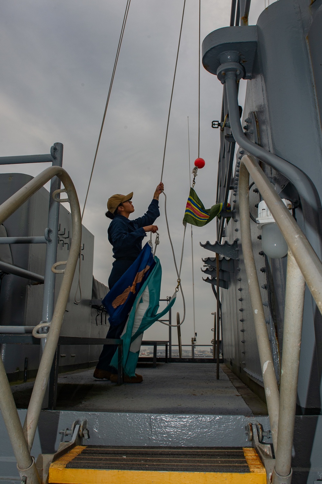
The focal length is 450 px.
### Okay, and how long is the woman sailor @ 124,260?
166 centimeters

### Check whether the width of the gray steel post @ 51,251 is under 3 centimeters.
no

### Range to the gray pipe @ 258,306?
183 centimeters

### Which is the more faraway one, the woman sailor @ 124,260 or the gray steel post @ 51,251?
the woman sailor

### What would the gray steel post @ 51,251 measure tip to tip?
138 centimeters

